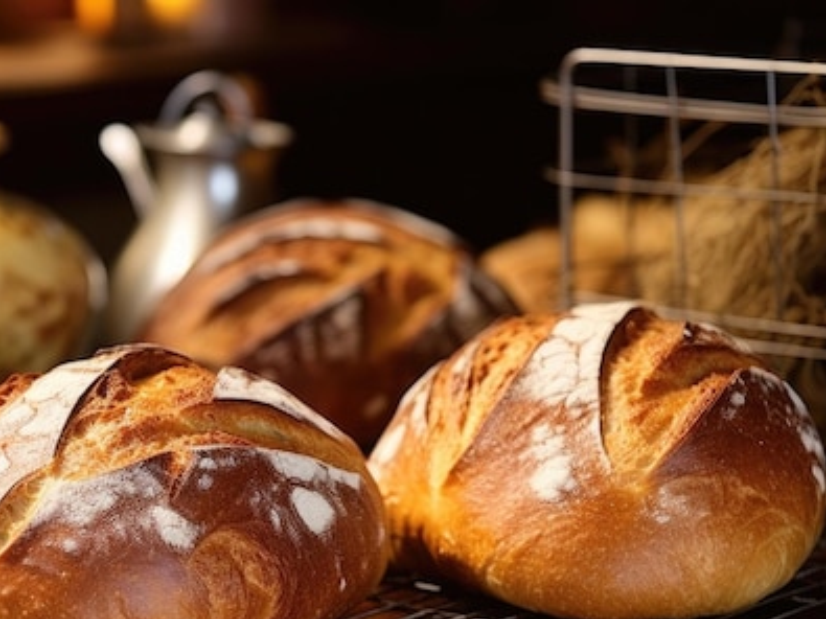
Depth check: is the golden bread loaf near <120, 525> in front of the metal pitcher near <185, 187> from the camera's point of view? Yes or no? yes
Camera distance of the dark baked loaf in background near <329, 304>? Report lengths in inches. Around 72.4 inches.
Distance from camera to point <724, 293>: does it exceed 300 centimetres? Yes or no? no
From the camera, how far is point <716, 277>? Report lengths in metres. I'd say 1.818 metres.
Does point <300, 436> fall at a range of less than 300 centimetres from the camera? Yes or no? yes
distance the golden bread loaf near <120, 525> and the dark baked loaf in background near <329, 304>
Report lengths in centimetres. Straight line: 42.8 centimetres.
